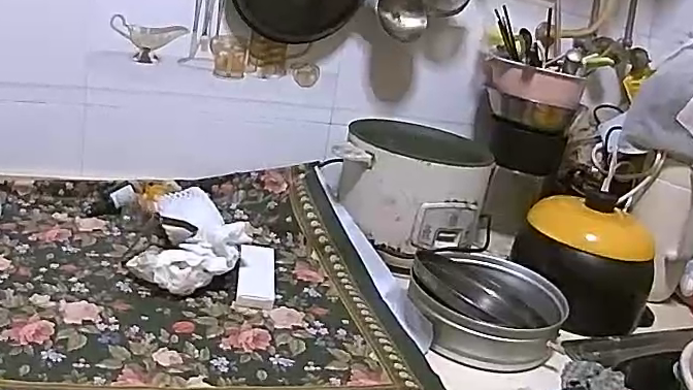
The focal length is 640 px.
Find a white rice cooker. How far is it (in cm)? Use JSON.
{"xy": [415, 185], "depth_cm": 95.0}
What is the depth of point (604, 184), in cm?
109.0
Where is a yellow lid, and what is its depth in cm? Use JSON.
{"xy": [615, 235], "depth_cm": 89.4}
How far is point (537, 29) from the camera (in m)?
1.133
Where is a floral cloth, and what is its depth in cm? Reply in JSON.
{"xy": [30, 311], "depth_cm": 74.9}
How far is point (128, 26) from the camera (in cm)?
101.9
